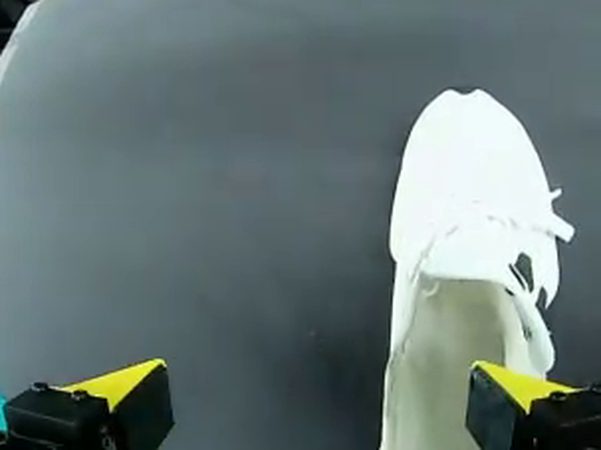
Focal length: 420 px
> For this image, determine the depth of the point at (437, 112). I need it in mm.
245
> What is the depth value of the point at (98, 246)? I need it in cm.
38.7
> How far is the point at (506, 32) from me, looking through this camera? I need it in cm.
29.6
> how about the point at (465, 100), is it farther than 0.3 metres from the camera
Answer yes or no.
no
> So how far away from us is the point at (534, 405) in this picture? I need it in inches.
2.8
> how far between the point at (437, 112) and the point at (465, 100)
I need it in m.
0.020
